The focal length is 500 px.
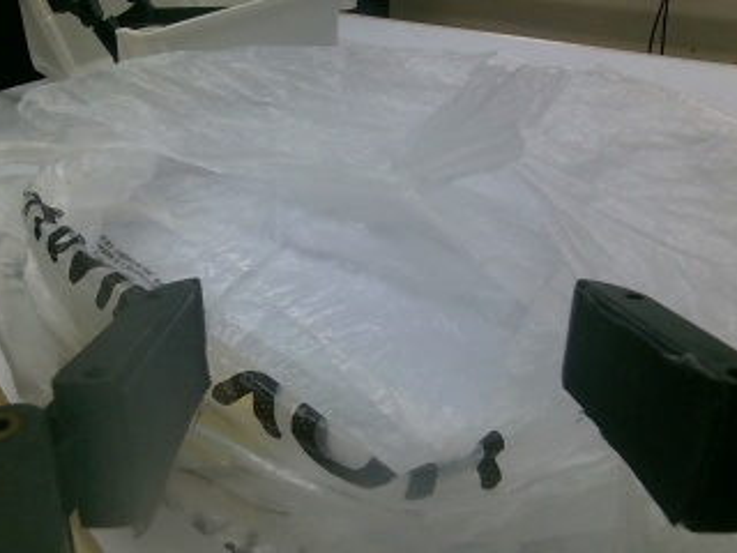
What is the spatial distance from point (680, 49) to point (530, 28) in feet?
1.294

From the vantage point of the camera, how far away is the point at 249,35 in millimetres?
360

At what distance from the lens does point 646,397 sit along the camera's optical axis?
0.078 metres

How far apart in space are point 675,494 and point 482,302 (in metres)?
0.148

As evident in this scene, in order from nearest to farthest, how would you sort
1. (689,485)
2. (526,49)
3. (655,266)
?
(689,485) → (655,266) → (526,49)

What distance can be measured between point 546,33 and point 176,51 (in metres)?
1.423

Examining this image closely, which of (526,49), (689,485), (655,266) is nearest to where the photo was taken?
(689,485)

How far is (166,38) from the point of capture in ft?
1.045

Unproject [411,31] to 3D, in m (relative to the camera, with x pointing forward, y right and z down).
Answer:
(0.543, 0.045, -0.265)

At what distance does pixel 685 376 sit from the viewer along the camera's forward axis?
0.071 m

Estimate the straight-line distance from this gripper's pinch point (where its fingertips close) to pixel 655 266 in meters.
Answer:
0.178

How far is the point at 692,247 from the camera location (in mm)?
241

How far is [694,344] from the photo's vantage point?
0.075 metres

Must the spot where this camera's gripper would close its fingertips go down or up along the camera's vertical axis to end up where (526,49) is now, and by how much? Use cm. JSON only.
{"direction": "up", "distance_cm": 21.6}

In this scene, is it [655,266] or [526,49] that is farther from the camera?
[526,49]

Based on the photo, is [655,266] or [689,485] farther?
[655,266]

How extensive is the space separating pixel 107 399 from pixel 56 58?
51.9 cm

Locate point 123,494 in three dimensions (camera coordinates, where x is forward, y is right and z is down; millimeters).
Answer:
(66, -33, 30)

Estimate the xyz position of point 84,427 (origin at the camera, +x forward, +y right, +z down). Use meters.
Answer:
(0.063, -0.037, 0.020)

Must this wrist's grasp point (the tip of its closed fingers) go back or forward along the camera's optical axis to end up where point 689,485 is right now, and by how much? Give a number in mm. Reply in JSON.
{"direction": "back", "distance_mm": 41}

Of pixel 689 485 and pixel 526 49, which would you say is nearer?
pixel 689 485

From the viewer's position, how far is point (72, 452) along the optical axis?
0.208 feet

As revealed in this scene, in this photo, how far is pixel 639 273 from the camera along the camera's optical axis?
0.234 m

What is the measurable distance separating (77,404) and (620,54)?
1.637ft

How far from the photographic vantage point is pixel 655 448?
0.078 metres

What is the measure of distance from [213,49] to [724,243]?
326mm
